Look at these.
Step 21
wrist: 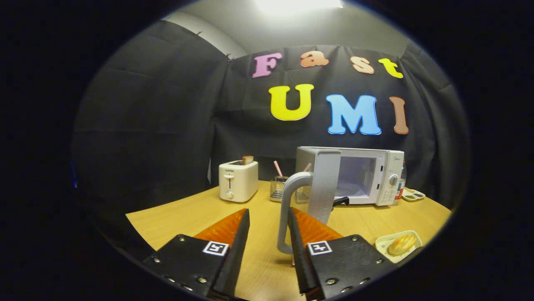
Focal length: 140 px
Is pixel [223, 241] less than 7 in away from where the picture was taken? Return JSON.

{"estimate": true}

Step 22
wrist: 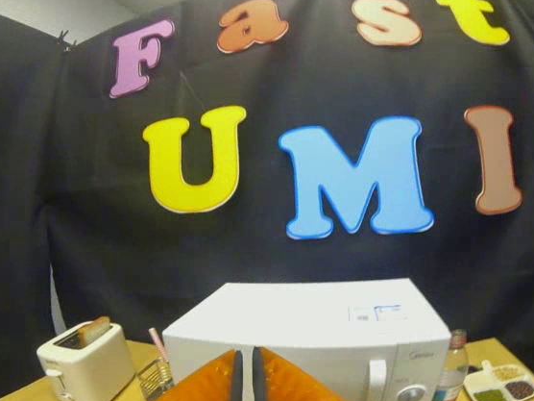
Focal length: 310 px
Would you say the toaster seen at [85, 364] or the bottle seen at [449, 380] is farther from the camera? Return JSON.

{"estimate": "toaster"}

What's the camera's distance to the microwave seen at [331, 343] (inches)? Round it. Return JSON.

{"estimate_in": 13}

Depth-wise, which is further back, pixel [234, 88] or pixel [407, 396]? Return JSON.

{"estimate": "pixel [234, 88]"}

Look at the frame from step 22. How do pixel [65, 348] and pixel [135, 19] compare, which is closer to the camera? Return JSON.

{"estimate": "pixel [65, 348]"}

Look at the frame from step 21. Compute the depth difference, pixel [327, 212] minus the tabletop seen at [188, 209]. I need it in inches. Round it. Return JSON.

{"estimate_in": -10}

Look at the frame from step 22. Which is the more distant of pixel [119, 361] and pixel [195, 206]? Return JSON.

{"estimate": "pixel [195, 206]"}

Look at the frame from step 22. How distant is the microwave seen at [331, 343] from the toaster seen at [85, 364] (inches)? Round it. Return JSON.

{"estimate_in": 18}

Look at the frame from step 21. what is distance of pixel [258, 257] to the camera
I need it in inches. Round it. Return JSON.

{"estimate_in": 9}

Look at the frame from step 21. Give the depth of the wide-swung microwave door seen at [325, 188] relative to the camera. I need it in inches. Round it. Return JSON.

{"estimate_in": 6}

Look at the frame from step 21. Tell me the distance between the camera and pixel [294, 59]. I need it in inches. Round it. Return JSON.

{"estimate_in": 33}

